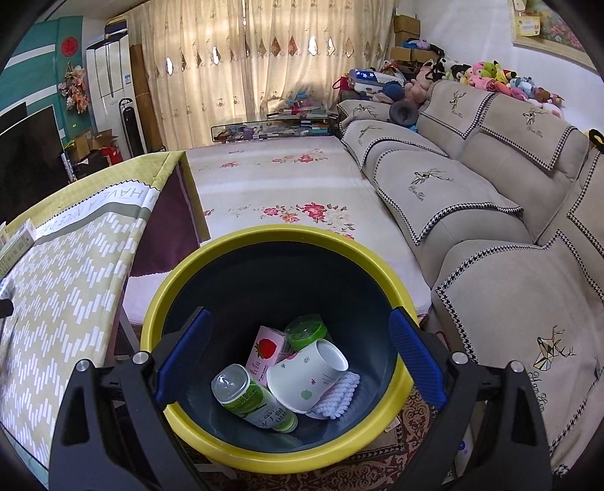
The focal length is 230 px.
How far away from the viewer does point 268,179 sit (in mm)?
1412

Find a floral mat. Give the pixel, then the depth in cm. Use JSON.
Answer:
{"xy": [283, 181], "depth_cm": 137.9}

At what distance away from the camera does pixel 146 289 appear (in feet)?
2.002

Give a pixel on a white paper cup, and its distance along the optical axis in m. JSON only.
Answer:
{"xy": [306, 374], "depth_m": 0.238}

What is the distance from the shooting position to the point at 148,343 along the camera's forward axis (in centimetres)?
14.8

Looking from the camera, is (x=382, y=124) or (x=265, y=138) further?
(x=265, y=138)

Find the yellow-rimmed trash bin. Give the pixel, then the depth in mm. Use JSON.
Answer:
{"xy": [264, 232], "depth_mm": 252}

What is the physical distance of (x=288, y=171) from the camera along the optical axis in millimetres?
1498

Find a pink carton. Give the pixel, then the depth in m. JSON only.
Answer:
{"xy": [264, 348], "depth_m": 0.310}

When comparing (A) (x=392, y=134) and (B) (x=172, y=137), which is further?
(B) (x=172, y=137)

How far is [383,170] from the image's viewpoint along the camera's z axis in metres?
1.044

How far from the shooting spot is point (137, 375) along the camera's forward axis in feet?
0.174

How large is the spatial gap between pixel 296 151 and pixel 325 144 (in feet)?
1.045

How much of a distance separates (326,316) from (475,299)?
1.436ft

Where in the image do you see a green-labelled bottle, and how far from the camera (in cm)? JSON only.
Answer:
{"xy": [253, 400], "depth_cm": 21.2}

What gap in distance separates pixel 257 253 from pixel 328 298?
0.102 meters

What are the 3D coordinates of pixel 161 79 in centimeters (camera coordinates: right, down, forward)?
(-159.3, -192.4, 178.7)

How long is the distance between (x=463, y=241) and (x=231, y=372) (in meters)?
0.695

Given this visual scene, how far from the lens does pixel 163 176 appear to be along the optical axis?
0.299 metres

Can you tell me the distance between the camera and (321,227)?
103.4cm

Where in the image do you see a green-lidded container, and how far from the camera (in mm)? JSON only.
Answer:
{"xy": [306, 331], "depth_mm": 300}

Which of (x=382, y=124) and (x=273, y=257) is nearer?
(x=273, y=257)

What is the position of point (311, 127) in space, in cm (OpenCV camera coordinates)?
(11.3, -120.0, 212.0)
